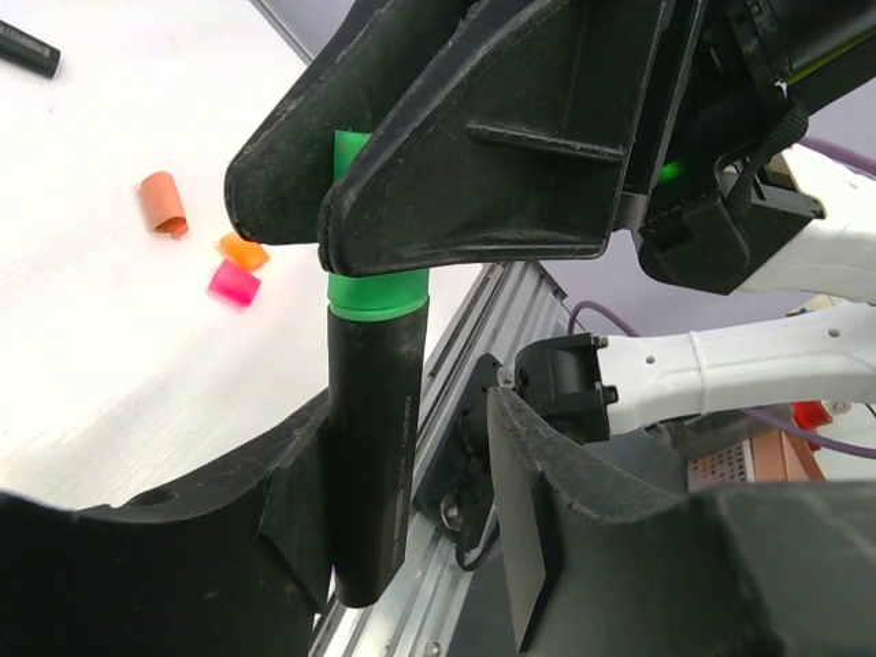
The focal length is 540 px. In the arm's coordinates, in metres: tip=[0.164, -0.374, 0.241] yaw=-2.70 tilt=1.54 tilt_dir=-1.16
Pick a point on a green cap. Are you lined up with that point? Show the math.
Green cap: pixel (385, 297)
Where the gripper would land, going straight down: (152, 557)
Offset right in the image ≈ -0.039 m, after correcting for the viewing angle (in raw pixels, the point is right of the landing spot)
Offset up in the image ≈ -0.010 m, after correcting for the viewing angle (in raw pixels, the point is above the landing spot)
Image right, in the arm's axes = (cos(yaw), sin(yaw)) = (cos(-2.70), sin(-2.70)) = (-0.904, -0.427)
Image up, in the arm's axes = (-sin(yaw), cos(yaw)) = (0.427, -0.904)
Move = offset right * image right + offset up * image up = -0.039 * (-0.904, -0.427) + (-0.010) * (0.427, -0.904) = (0.031, 0.026) m
Target = tip + move = (0.164, -0.374) + (0.031, 0.026) = (0.195, -0.348) m
Distance to move = sqrt(0.031^2 + 0.026^2) = 0.040 m
Lined up (within 0.02 m)? 0.040 >= 0.02, so no
